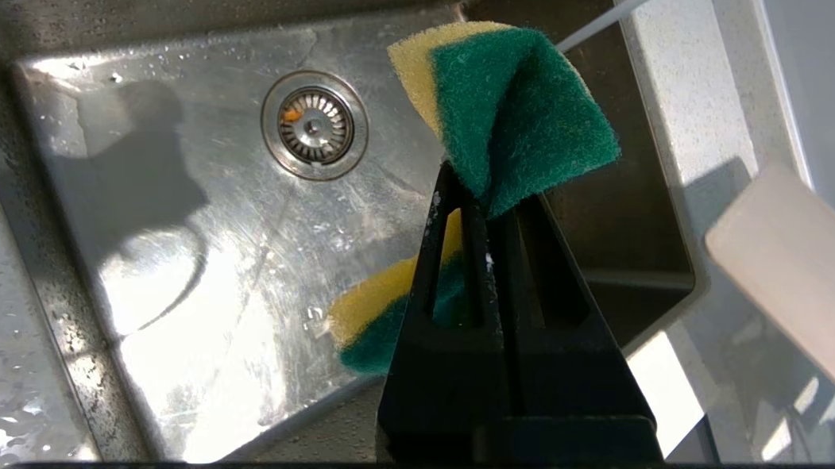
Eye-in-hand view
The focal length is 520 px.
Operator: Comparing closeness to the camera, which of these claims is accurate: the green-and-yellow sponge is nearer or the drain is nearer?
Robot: the green-and-yellow sponge is nearer
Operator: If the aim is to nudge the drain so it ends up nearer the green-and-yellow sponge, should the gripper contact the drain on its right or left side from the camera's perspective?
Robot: left
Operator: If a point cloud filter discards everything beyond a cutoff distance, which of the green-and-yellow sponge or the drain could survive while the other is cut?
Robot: the green-and-yellow sponge
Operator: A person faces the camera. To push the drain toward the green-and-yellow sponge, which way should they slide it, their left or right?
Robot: left
